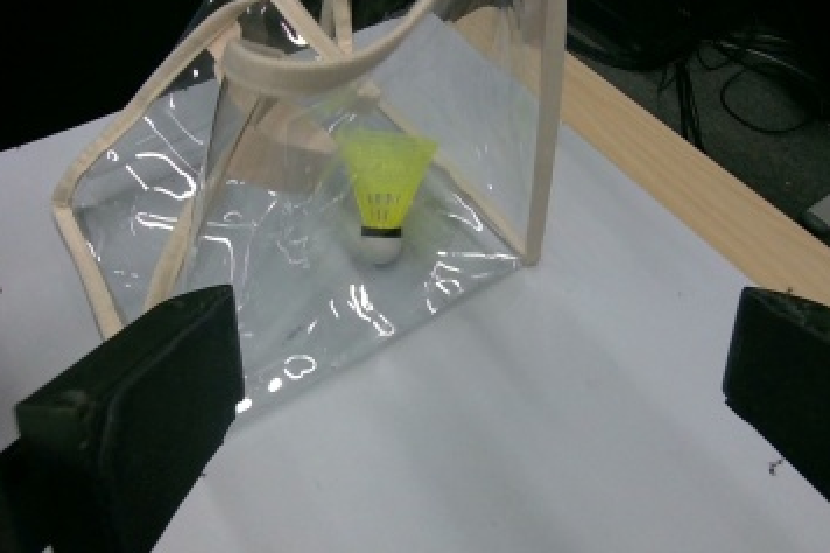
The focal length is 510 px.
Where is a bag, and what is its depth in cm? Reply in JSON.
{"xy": [315, 171], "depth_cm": 25.8}
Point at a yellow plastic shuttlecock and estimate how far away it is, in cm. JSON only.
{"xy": [388, 157], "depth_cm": 30.7}
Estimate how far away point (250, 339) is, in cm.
30.1
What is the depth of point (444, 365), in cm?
29.8
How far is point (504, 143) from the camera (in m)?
0.401
